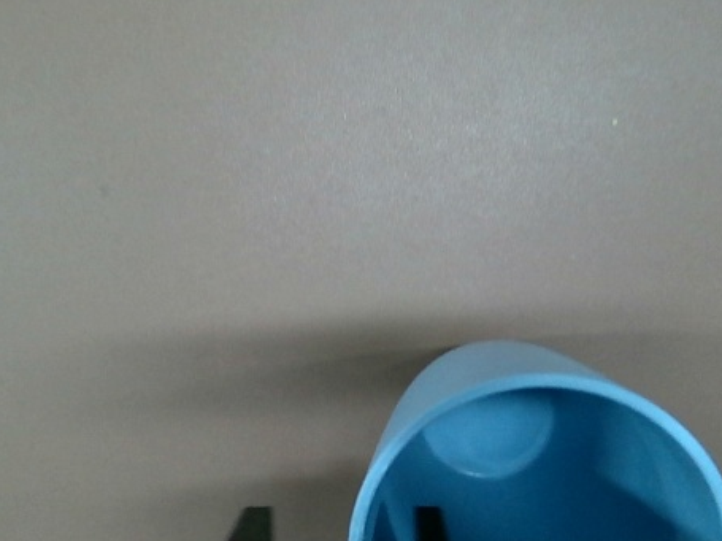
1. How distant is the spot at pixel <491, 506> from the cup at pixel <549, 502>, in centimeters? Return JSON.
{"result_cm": 1.9}
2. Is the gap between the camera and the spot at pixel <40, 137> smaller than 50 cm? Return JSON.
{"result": true}
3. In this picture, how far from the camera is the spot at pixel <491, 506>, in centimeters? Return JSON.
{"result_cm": 19.7}
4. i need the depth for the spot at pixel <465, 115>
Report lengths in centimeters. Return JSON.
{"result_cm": 20.6}
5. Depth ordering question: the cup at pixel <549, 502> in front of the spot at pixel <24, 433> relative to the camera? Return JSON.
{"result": true}
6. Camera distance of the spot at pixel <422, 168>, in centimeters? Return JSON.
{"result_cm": 20.8}
